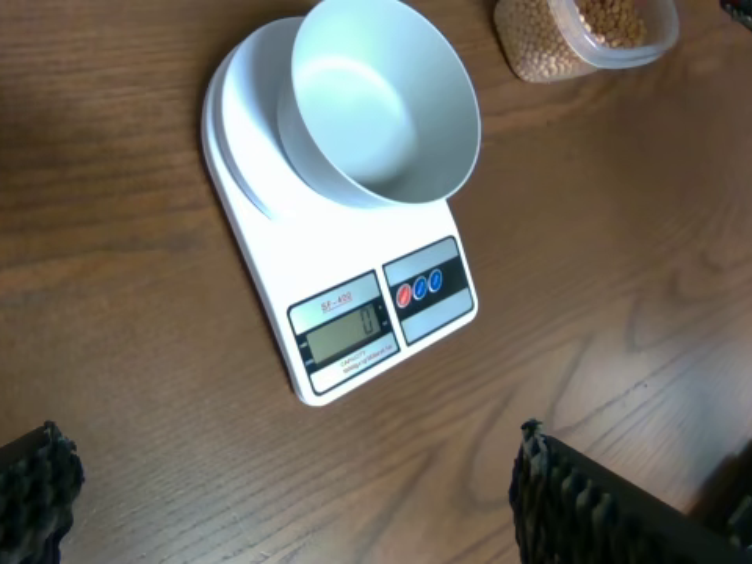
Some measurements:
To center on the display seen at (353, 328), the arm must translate right.
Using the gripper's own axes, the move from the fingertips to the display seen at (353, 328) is 32 millimeters to the right, 89 millimeters down and 195 millimeters forward.
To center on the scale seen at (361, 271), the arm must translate right.
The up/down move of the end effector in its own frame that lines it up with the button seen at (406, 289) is 77 millimeters down.
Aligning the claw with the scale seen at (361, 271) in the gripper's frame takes 38 millimeters to the right and 60 millimeters down.
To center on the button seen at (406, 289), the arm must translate right.
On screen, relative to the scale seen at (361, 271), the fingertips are lower.
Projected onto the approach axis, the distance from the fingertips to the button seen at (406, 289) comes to 225 millimeters.
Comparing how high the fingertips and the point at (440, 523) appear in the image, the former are higher.
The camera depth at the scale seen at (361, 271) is 314 millimeters.
